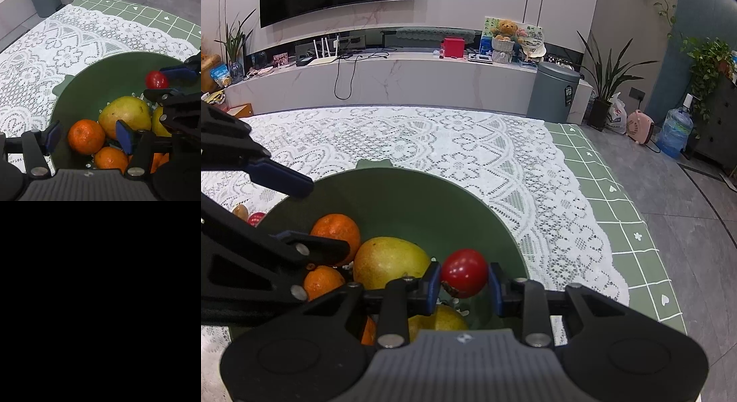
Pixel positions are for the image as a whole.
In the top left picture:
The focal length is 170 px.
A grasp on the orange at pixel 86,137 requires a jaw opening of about forty-four millimetres.
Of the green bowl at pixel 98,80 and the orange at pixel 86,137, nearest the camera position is the orange.
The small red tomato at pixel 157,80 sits one hundred eighty-five millimetres from the camera.
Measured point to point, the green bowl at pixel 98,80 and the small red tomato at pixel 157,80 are seventy-seven millimetres apart.
